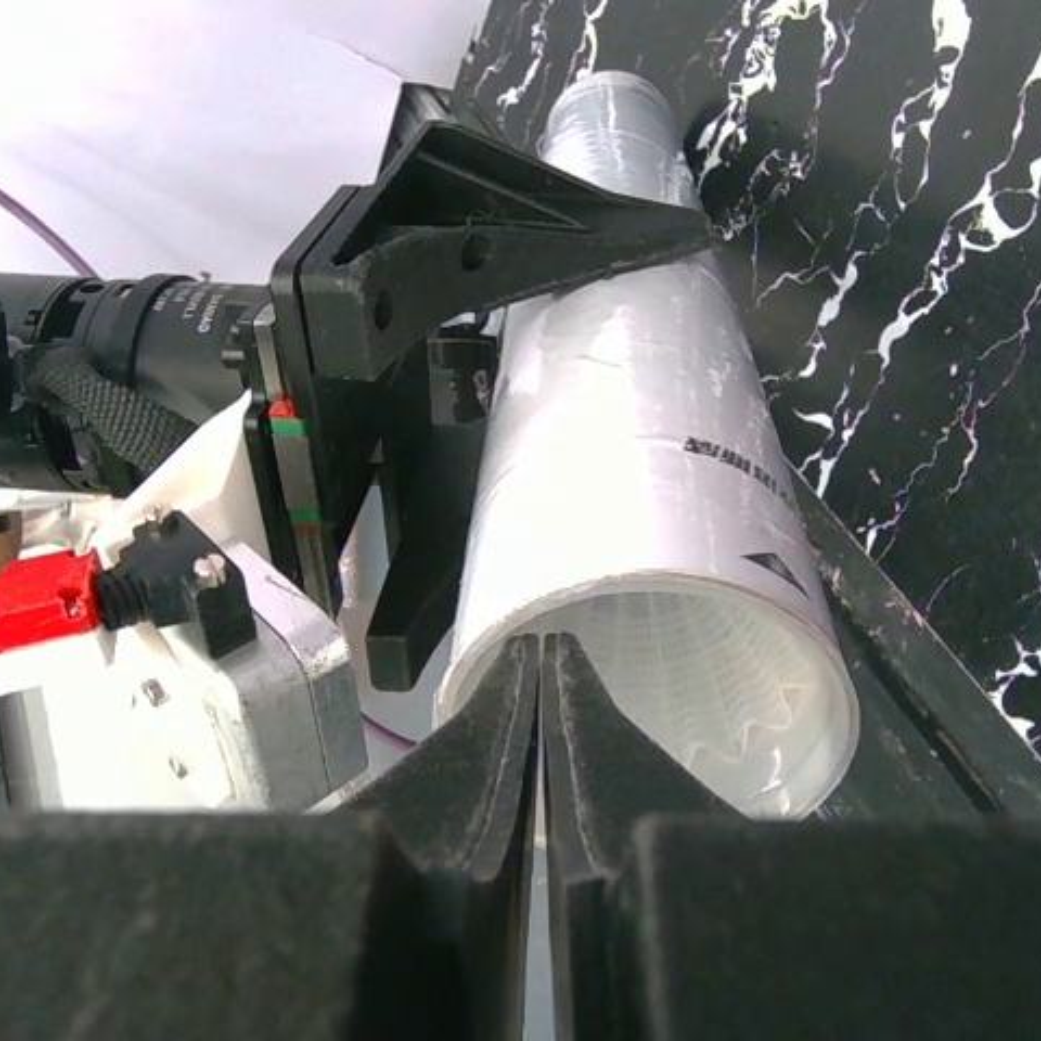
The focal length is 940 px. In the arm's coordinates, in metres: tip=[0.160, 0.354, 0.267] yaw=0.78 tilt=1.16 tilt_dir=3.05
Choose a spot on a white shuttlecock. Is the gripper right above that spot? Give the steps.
White shuttlecock: pixel (725, 673)
Where the gripper would land: (727, 628)
Gap right in the picture ≈ 0.000 m
Gap up in the picture ≈ -0.008 m
Picture right, in the arm's axes = (cos(yaw), sin(yaw)) = (cos(0.78), sin(0.78)) = (0.711, 0.703)
Picture up, in the arm's axes = (-sin(yaw), cos(yaw)) = (-0.703, 0.711)
Move = gap right × picture right + gap up × picture up = 0.000 × (0.711, 0.703) + (-0.008) × (-0.703, 0.711) = (0.006, -0.006) m
Target = tip + move = (0.160, 0.354) + (0.006, -0.006) = (0.166, 0.348) m
Distance to move = √(0.006² + (-0.006)²) = 0.008 m
Lined up (within 0.02 m)? 0.008 < 0.02, so yes
